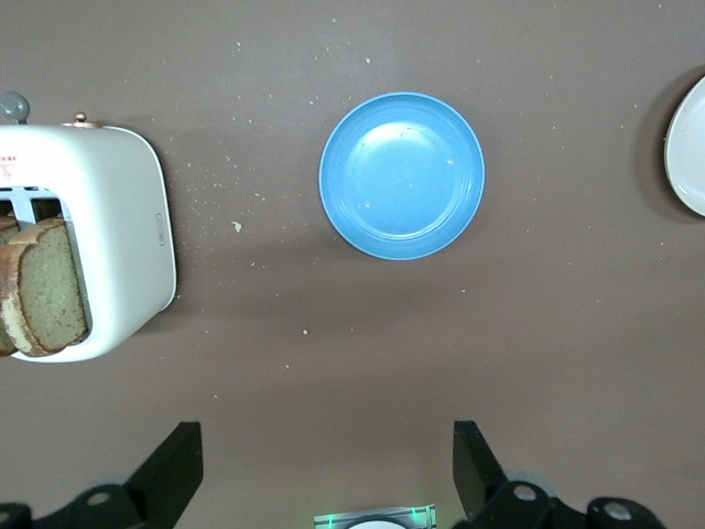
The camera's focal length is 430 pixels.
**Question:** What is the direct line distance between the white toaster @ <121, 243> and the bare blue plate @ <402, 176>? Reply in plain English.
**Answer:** About 31.9 centimeters.

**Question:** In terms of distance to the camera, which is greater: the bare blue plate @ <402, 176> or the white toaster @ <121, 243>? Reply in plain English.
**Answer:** the bare blue plate

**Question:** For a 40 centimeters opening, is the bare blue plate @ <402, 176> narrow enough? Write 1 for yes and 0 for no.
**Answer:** 1

